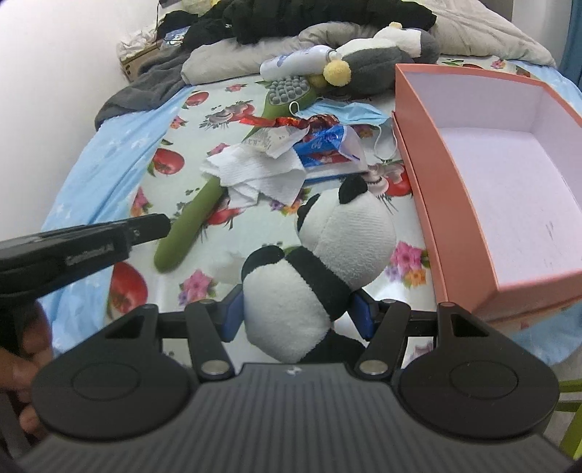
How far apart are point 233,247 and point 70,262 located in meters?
0.255

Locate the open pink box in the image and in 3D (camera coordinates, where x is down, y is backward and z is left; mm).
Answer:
(458, 204), at (-17, -189, -131)

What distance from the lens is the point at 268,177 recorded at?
363 millimetres

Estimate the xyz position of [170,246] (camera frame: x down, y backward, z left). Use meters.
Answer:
(0.029, -0.330, 0.167)

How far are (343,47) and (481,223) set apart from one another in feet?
1.313

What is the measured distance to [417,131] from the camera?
28.1cm

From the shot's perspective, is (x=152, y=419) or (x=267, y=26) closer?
(x=152, y=419)

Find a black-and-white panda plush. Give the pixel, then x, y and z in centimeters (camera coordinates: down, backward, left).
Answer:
(327, 251), at (1.2, -11.6, -1.4)

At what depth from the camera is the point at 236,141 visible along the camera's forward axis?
0.473 metres

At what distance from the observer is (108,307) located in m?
0.236

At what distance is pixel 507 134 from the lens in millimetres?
361

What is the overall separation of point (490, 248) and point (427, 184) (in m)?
0.115

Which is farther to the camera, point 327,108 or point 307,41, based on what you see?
point 307,41

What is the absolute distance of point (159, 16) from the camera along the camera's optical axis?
52.08 inches

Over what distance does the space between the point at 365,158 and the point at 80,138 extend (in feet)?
5.010

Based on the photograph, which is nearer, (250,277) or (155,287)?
(250,277)

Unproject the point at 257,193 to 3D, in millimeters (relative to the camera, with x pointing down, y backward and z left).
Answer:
(-44, -370, 53)

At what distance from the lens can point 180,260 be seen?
339mm

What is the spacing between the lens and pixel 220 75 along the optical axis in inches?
25.41
